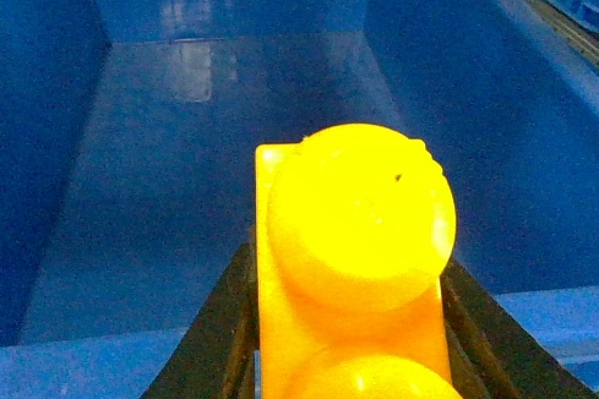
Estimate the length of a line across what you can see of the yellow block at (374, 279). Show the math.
True size ≈ 2.8 cm
Edges: (258, 285), (440, 277)
Size in pixels = √((440 - 258)² + (285 - 277)²) = 182 px
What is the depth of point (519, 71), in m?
0.275
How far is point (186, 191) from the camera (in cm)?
42.1
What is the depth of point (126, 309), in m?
0.339
